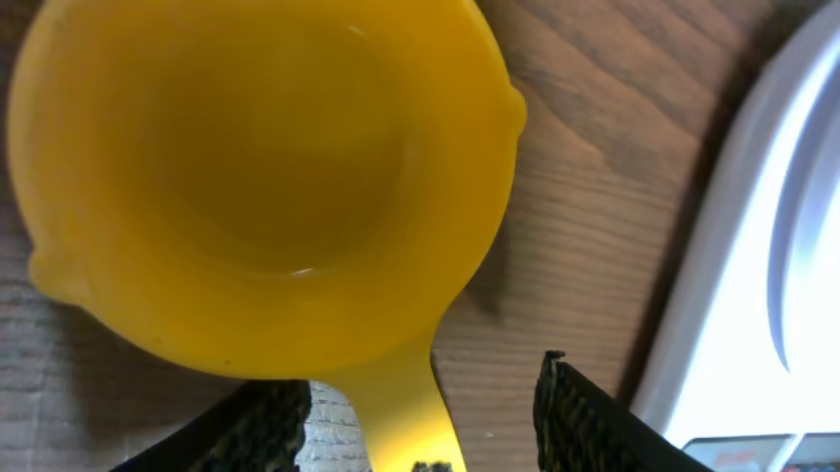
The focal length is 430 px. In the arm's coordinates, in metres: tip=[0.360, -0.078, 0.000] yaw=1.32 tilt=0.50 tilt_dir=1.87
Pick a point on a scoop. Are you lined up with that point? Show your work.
Scoop: pixel (264, 143)
Where the gripper would land: (398, 362)
Error right in the image ≈ -0.029 m
Error up in the image ≈ 0.053 m
Image right, in the arm's axes = (cos(yaw), sin(yaw)) = (cos(1.32), sin(1.32)) = (0.248, 0.969)
Image up, in the arm's axes = (-sin(yaw), cos(yaw)) = (-0.969, 0.248)
Move = error right × image right + error up × image up = -0.029 × (0.248, 0.969) + 0.053 × (-0.969, 0.248) = (-0.059, -0.015) m
New position = tip + move = (0.360, -0.078) + (-0.059, -0.015) = (0.301, -0.093) m
Length of the move = √((-0.059)² + (-0.015)²) = 0.061 m
Lined up (within 0.02 m)? 0.061 ≥ 0.02, so no
